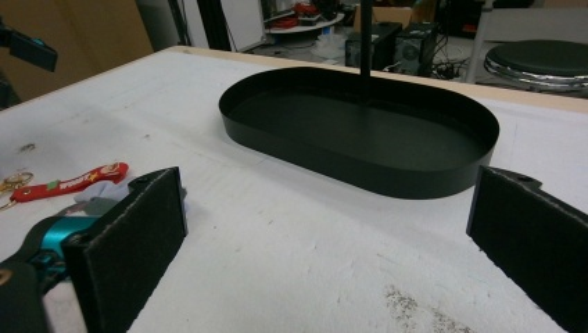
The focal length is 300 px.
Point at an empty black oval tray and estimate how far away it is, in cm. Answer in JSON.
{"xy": [361, 169], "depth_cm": 24.3}
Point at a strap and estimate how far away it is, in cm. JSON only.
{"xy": [68, 182], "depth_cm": 30.5}
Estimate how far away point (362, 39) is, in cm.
32.5
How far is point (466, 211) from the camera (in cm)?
22.2
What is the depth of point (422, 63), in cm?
159.9
